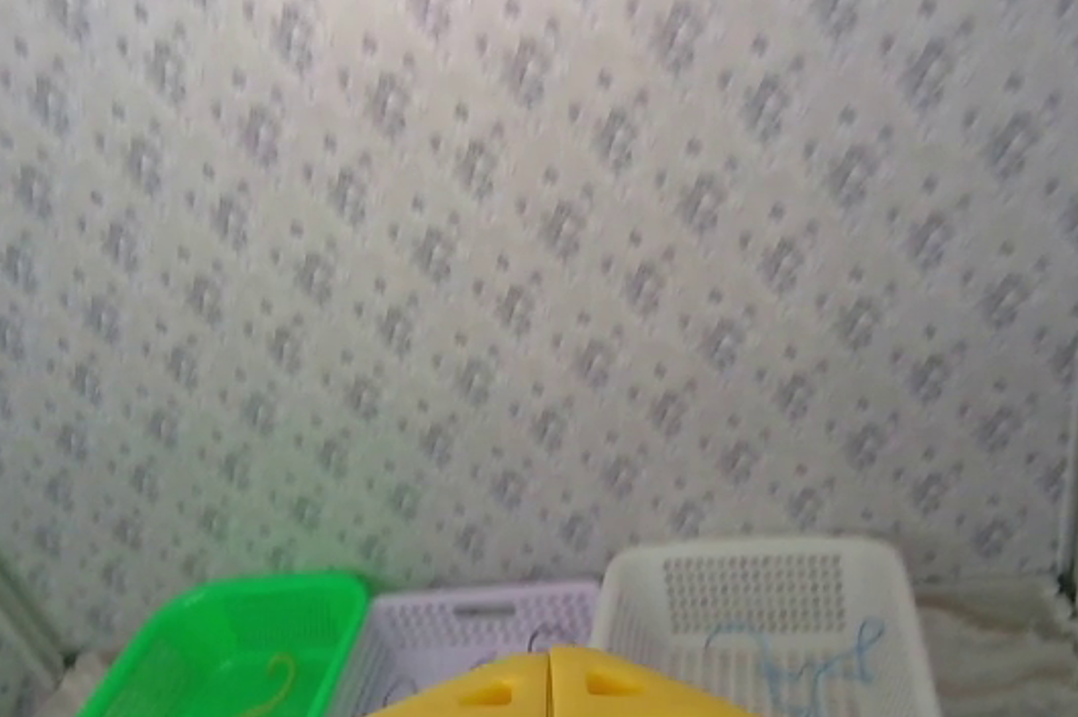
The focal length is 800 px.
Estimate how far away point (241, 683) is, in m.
0.889
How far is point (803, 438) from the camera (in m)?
0.746
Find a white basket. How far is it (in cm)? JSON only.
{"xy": [420, 640], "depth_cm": 85.2}
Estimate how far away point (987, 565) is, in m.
0.791
